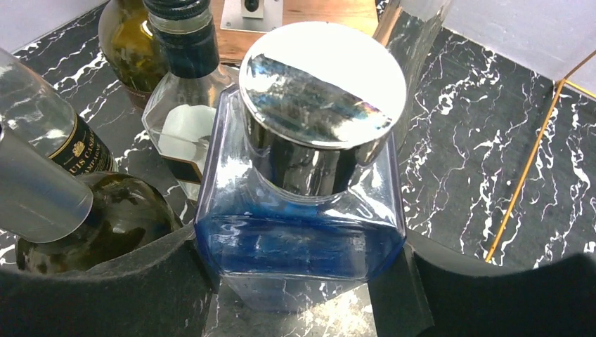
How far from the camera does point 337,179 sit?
0.233ft

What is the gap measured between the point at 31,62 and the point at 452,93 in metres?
0.64

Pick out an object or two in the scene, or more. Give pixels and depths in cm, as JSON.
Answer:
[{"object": "blue bottle", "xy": [299, 239], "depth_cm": 8.3}]

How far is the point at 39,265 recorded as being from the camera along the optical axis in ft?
0.43

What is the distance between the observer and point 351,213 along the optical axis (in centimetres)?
8.0

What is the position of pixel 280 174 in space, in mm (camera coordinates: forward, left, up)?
(71, 4, -1)

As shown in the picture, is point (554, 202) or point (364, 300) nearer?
point (364, 300)

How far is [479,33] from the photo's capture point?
54.6 centimetres

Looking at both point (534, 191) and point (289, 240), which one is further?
point (534, 191)

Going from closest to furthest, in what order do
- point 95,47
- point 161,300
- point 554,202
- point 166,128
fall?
point 161,300
point 166,128
point 554,202
point 95,47

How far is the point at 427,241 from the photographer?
9.5cm

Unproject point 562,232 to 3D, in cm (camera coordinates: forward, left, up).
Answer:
(39.7, -34.8, -8.1)

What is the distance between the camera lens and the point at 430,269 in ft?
0.23

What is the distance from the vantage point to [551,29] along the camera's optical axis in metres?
0.49

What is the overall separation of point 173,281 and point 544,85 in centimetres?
66.3

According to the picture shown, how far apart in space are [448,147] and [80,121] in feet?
1.49

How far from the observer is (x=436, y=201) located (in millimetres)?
399

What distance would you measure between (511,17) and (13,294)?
66.8cm
